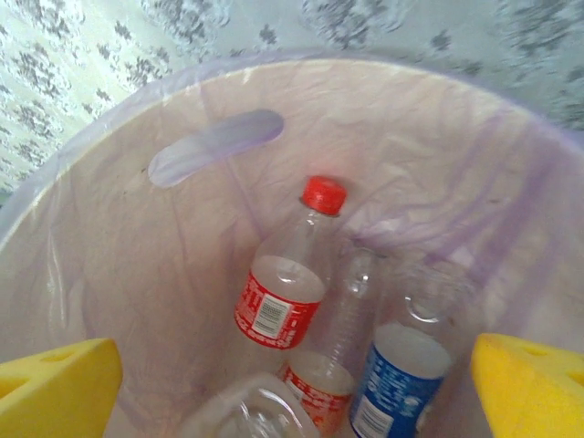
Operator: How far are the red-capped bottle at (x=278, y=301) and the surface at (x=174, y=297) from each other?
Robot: 0.078 m
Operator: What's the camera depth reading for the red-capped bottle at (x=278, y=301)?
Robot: 0.261 m
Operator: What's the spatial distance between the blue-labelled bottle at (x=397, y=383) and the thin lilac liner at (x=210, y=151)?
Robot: 0.198 m
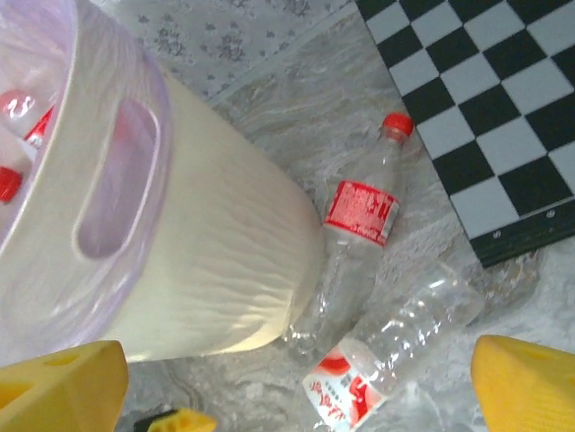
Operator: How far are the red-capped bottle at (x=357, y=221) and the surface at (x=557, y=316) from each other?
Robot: 0.173 m
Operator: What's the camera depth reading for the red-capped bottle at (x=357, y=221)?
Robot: 0.347 m
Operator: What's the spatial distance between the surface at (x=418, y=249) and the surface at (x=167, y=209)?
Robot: 0.242 m
